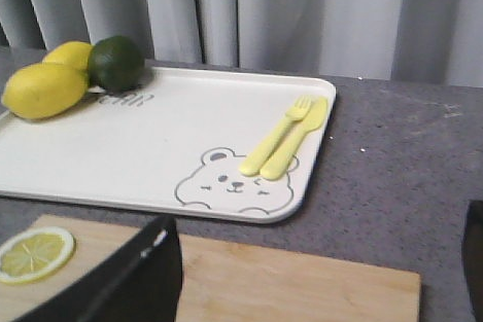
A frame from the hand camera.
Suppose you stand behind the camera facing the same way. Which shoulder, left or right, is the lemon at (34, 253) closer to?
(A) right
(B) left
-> (B) left
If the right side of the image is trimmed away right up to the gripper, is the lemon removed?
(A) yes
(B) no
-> (B) no
